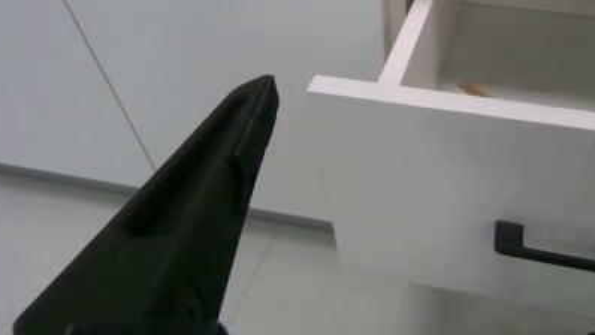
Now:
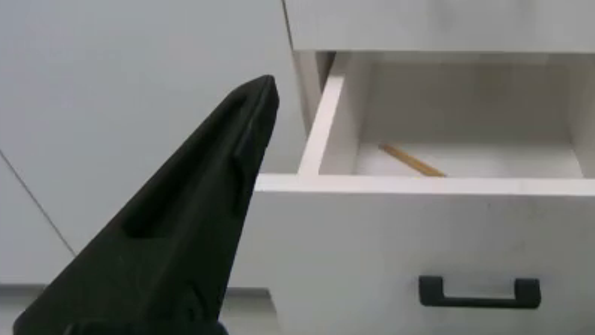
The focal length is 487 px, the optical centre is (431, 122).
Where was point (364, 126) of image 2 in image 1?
[444, 62]
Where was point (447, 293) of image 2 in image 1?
[527, 244]
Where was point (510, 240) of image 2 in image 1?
out of view
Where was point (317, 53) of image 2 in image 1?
out of view
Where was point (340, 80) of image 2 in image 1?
[428, 2]
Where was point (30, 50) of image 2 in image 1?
out of view
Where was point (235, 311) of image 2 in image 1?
[296, 238]
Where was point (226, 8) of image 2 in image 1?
out of view
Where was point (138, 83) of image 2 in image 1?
out of view
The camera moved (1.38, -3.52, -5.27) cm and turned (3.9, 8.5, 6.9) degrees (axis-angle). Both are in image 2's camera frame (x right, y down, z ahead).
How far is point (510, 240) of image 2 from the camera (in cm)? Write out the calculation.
Same point in image 1: out of view, so can't triangulate
Estimated depth ≈ 37.1 cm
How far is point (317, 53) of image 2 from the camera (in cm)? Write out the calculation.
Same point in image 1: out of view, so can't triangulate
Estimated depth ≈ 52.1 cm
